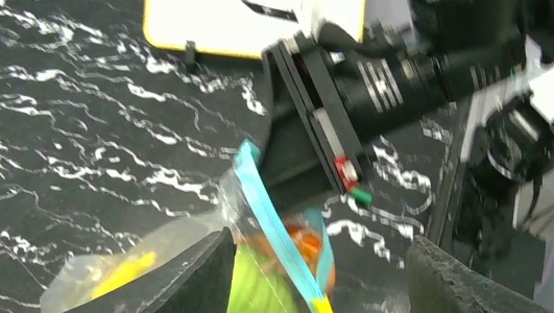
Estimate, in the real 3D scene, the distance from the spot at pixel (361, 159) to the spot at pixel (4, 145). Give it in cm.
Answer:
46.3 centimeters
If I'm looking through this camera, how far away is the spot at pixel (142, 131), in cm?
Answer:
57.6 centimeters
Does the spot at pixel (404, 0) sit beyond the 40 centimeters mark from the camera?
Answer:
Yes
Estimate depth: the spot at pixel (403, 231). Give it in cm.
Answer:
51.8 centimeters
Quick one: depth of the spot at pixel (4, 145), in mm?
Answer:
549 millimeters
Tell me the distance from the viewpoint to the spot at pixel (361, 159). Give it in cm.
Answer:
25.6 centimeters
